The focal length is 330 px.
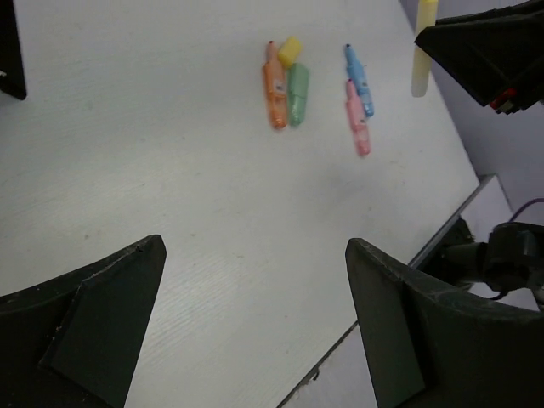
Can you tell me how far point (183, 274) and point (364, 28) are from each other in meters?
0.491

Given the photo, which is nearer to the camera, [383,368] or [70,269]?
[383,368]

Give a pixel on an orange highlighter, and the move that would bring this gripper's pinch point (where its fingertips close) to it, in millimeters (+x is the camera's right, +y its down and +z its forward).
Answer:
(274, 85), offset (16, -164, 254)

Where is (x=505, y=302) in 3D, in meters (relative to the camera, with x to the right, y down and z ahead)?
(0.470, 0.186, 0.646)

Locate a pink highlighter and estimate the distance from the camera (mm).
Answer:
(357, 119), 479 mm

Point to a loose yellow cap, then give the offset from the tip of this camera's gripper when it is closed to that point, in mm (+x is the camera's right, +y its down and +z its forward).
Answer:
[290, 51], offset (37, -216, 275)

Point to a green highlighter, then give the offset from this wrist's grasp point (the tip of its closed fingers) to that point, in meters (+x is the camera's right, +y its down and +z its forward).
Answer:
[297,93], offset (0.047, -0.162, 0.277)

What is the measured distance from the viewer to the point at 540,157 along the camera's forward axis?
635 mm

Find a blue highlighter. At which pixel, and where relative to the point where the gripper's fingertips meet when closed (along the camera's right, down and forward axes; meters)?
(359, 68), offset (0.147, -0.227, 0.352)

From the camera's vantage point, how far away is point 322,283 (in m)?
0.409

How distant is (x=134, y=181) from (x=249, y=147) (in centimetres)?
13.5

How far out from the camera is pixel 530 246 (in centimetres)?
43.1

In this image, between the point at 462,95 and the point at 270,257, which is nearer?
the point at 270,257

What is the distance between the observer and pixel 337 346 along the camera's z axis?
0.404 m

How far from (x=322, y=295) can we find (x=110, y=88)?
321mm

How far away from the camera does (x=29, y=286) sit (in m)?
0.254

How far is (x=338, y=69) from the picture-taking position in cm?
49.5

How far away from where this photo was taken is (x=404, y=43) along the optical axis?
60.8 cm

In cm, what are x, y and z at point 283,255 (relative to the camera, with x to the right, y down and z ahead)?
(2.1, 5.6, 38.5)

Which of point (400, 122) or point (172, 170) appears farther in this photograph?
point (400, 122)

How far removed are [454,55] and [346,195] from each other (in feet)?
0.725

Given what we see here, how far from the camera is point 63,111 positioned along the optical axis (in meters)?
0.287
